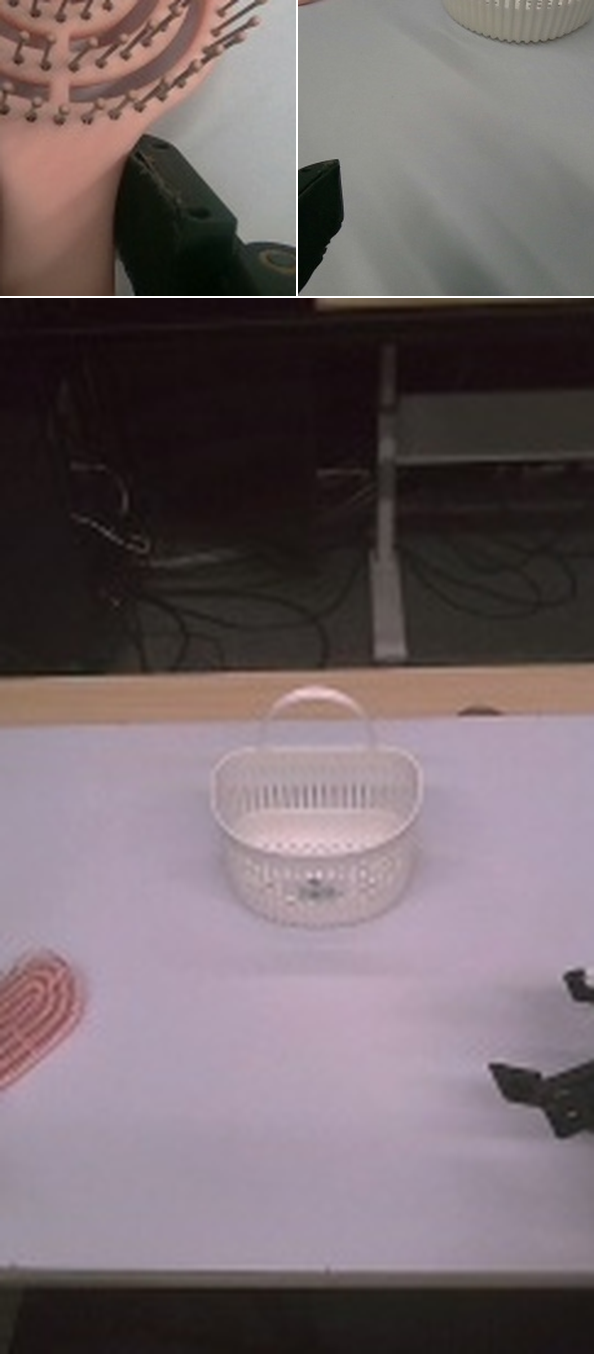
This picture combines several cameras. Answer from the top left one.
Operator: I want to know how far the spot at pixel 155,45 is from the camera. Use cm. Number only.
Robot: 9.2
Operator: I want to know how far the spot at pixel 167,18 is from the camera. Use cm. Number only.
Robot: 9.2
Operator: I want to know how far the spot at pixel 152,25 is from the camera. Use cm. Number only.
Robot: 9.1
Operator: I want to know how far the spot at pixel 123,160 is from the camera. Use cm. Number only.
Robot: 9.3
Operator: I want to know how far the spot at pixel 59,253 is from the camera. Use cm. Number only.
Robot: 8.9
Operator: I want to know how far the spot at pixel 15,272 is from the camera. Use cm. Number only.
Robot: 8.7
